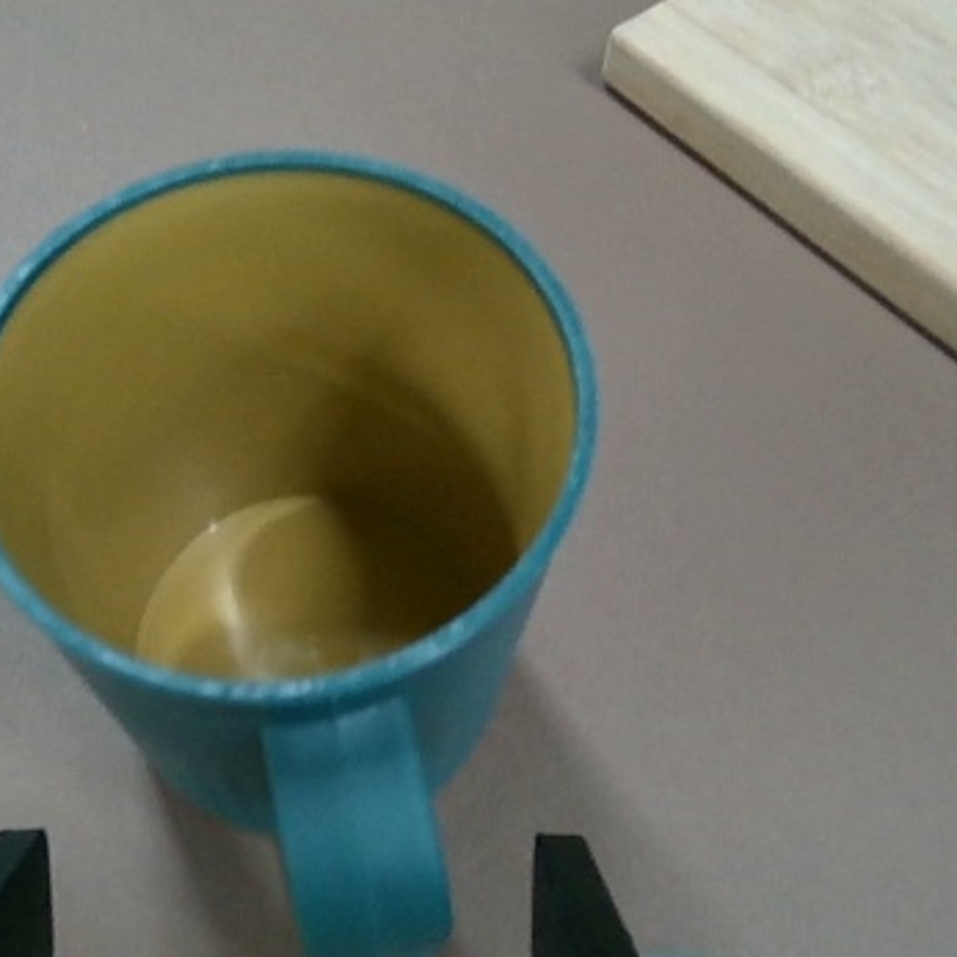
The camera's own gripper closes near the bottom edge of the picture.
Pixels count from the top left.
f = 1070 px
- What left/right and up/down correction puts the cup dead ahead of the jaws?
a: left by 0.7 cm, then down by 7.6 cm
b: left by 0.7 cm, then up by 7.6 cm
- b
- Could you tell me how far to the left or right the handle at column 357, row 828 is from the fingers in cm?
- Right by 1.0 cm
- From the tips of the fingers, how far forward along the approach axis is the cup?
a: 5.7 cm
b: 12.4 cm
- a
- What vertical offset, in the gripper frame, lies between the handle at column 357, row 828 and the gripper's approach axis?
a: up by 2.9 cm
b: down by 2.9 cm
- a
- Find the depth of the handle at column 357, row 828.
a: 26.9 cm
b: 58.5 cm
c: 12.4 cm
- c
